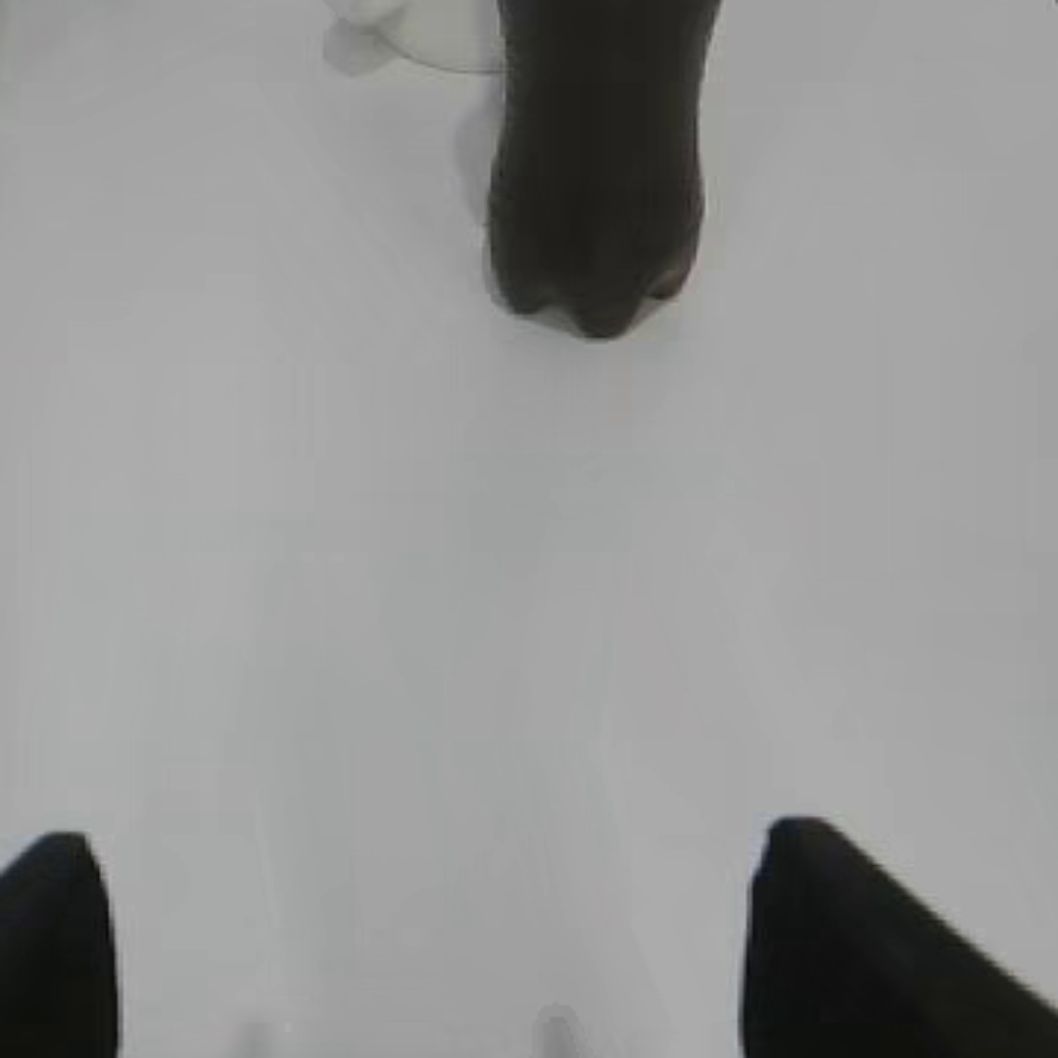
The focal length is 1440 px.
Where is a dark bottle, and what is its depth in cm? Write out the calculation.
Position in the image: (598, 192)
Edge pixels: (498, 154), (697, 165)
Apparent size = √((697 − 498)² + (165 − 154)²) = 199 px
Actual size ≈ 5.1 cm
Distance from the camera = focal length × actual size / apparent size = 1440 × 5.1 / 199 = 36.9 cm
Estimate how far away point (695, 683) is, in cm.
33.2
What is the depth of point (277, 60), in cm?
47.9
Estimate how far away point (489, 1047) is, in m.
0.283
